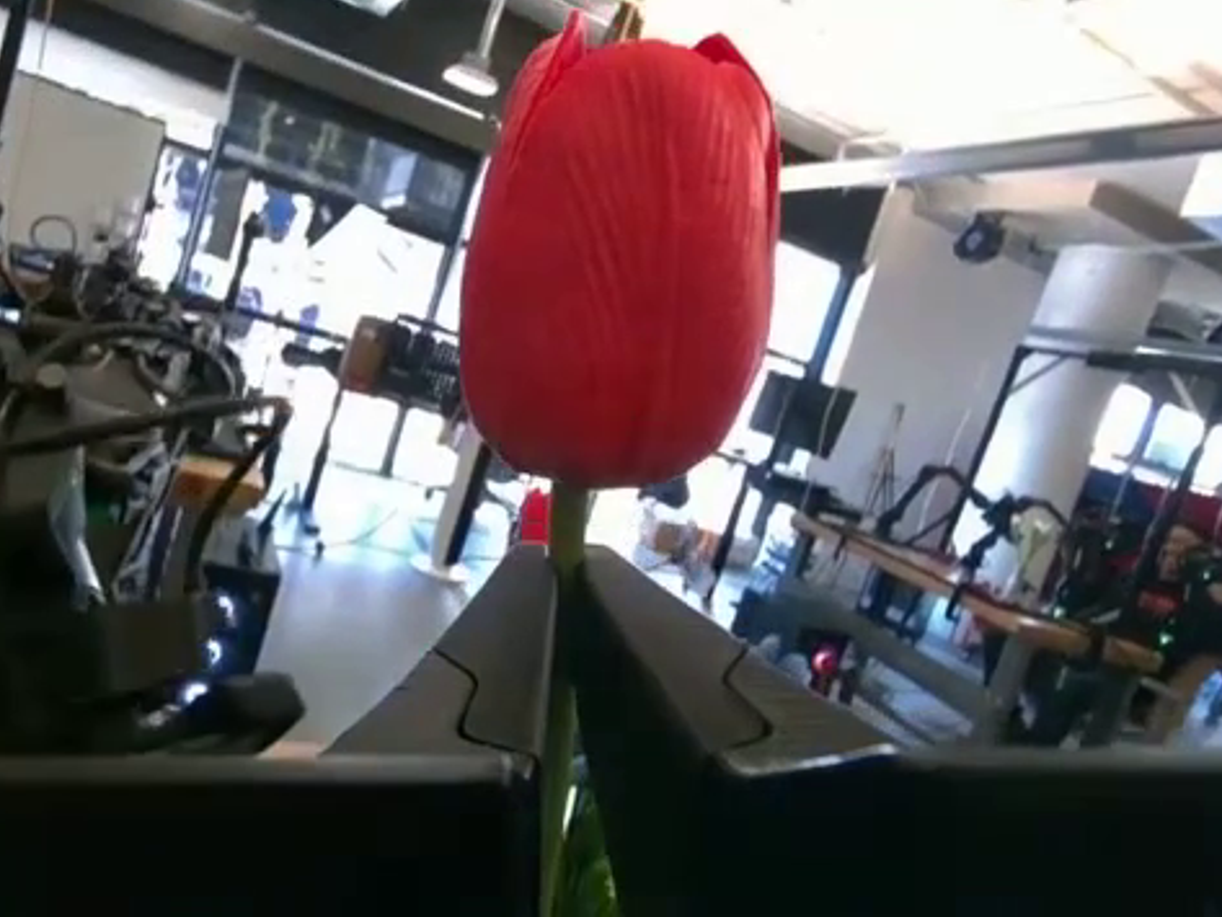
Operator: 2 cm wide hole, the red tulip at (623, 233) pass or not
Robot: no
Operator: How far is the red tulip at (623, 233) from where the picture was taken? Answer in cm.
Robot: Around 9 cm.
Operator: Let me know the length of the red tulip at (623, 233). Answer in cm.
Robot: About 5 cm.
